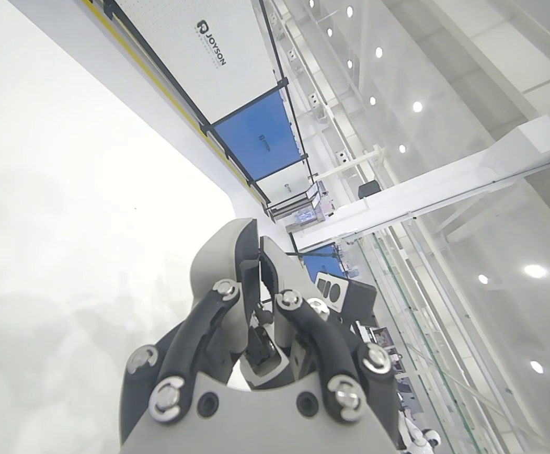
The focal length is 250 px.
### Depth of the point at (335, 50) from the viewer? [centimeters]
532.1 centimeters

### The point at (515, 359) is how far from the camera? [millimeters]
3697 millimeters

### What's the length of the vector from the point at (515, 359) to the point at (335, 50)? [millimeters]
6475 millimeters

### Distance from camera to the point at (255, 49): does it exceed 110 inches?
no

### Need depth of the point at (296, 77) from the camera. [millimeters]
5287 millimeters

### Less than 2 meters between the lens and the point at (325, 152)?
no

